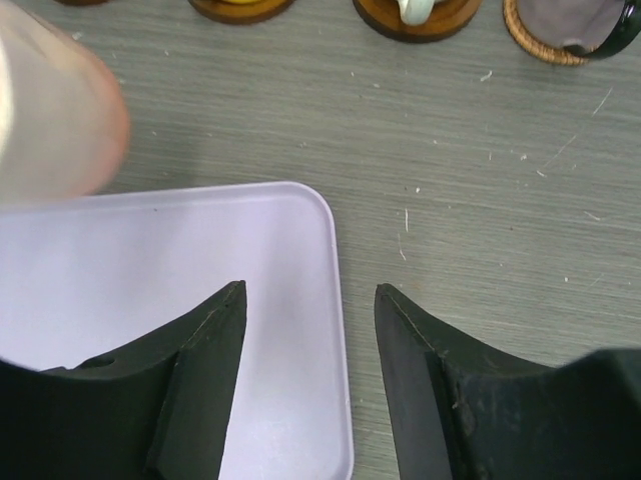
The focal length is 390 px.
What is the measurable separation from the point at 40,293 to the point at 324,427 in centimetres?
22.4

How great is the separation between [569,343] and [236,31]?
348mm

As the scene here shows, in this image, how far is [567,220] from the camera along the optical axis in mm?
289

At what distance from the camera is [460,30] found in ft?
1.039

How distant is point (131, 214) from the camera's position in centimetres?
29.2

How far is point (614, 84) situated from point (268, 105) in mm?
274

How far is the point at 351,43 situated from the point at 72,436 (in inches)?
13.12

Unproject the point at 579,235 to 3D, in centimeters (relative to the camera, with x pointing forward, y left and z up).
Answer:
(28.7, -19.5, 0.7)

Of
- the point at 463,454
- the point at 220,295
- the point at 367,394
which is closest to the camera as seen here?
the point at 463,454

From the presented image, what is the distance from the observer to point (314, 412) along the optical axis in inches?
10.44

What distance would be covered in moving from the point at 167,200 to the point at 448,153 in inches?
8.48

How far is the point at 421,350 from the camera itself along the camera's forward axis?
85mm

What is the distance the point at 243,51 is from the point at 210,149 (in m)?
0.088

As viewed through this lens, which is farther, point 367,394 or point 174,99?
point 174,99

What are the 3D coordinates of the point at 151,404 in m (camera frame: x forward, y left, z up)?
(0.065, 0.027, -0.026)

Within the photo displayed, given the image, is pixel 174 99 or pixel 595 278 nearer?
pixel 595 278

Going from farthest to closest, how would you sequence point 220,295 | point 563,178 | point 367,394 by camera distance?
point 563,178, point 367,394, point 220,295

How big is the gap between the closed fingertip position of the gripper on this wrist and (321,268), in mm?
133

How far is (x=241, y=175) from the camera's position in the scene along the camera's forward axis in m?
0.299

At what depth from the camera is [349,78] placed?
0.312m

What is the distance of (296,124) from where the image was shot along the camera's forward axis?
30.6 centimetres

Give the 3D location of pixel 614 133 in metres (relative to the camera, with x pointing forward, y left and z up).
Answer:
(0.301, -0.232, 0.086)

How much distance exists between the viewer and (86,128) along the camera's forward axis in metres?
0.174

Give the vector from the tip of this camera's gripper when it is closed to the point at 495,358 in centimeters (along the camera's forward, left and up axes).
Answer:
(-7.2, -3.8, -0.5)

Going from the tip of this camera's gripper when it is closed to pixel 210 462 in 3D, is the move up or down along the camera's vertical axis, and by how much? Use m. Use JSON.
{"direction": "down", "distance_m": 0.038}

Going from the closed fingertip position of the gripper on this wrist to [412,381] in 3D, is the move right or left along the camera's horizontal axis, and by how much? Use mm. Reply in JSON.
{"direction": "right", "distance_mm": 25}

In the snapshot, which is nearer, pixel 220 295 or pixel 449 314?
pixel 220 295
